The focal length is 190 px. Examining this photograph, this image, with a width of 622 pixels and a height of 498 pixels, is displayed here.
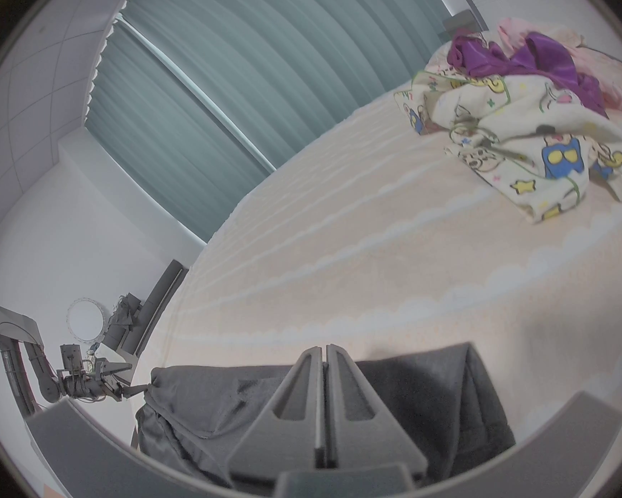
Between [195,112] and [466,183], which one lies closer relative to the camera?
[466,183]

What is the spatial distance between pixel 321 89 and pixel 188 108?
44.57 inches

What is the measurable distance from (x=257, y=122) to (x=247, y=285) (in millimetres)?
1471

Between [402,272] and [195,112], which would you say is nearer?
[402,272]

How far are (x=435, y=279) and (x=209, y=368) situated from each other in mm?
284

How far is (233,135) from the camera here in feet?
4.477

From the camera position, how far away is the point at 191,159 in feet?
5.047

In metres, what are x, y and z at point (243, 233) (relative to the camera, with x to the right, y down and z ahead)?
(-0.215, -0.049, 0.573)

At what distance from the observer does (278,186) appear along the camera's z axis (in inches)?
27.62

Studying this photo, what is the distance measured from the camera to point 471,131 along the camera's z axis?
14.3 centimetres

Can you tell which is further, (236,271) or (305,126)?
(305,126)

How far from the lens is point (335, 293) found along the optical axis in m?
0.162

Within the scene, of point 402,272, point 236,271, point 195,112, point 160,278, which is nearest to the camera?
point 402,272

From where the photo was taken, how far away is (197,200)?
188.9 centimetres

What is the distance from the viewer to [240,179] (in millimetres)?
1667

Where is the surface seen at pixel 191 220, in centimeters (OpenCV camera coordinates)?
(-151.8, -36.3, 212.6)

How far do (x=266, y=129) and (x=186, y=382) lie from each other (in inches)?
62.57

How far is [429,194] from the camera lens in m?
0.156

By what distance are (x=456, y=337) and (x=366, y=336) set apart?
2.27 inches

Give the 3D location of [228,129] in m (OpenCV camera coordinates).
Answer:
(-0.702, -0.998, 1.331)

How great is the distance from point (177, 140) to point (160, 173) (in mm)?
521

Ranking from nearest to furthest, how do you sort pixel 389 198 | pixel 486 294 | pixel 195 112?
pixel 486 294 < pixel 389 198 < pixel 195 112

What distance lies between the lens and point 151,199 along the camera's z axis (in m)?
1.956
